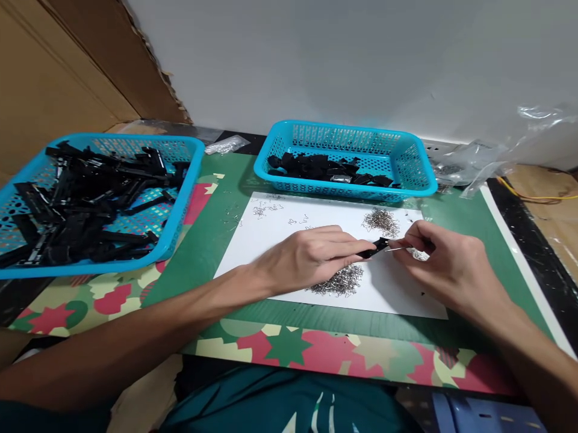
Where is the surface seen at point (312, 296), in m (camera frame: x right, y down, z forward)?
(0.030, 0.133, 0.241)

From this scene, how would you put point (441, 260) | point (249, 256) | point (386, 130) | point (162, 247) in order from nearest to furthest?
point (441, 260), point (162, 247), point (249, 256), point (386, 130)

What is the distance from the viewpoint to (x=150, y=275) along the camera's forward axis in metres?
0.26

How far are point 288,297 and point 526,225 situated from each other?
43.6 cm

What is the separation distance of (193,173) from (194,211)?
7.8cm

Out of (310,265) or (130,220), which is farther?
(130,220)

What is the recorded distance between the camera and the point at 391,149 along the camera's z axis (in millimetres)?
385

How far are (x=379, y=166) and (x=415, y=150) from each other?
7.2 cm

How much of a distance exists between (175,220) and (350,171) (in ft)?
0.94

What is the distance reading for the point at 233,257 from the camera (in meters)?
0.27

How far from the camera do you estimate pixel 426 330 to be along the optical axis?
217mm

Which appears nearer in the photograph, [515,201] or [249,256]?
[249,256]

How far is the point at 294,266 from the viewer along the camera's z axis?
0.636 ft

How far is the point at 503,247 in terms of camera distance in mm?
280

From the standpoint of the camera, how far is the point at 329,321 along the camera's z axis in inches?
8.92

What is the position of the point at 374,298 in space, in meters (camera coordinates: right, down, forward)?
(0.110, 0.138, 0.238)

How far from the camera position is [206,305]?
0.633ft

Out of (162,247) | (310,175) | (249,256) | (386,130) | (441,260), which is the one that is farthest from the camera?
(386,130)

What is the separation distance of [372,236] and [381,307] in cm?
12.7

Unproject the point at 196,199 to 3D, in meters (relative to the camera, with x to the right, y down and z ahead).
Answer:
(-0.150, -0.037, 0.333)

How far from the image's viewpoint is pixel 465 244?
0.17m

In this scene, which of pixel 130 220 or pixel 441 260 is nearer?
pixel 441 260

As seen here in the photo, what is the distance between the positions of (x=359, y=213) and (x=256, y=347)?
0.27 m
